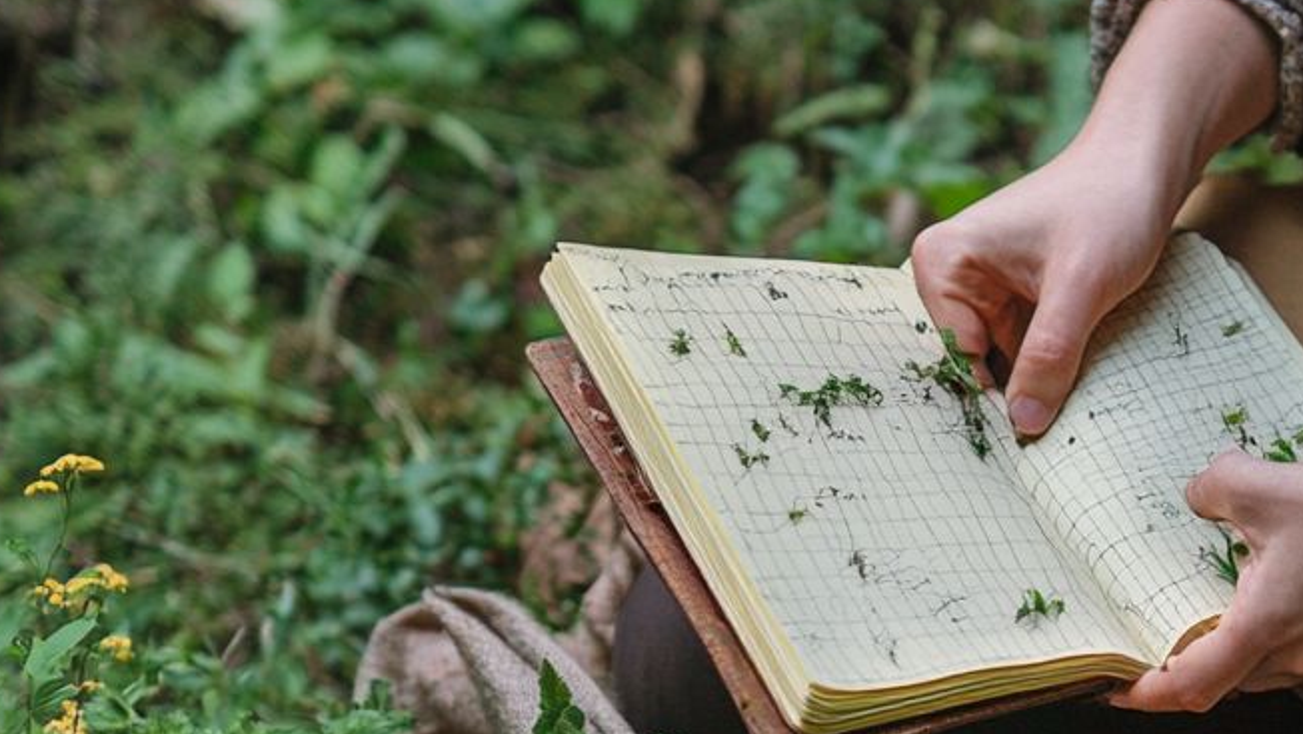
(1) Is pixel 1006,487 at a shallower depth than pixel 78,423? Write 1 for yes and 0 for no.
Solution: 1
(2) what is distance of the open notebook at pixel 934,479 to the camera
Solution: 1.060 metres.
(3) Is it pixel 992,239 or pixel 368,581 that's closer to the camera?
Solution: Pixel 992,239.
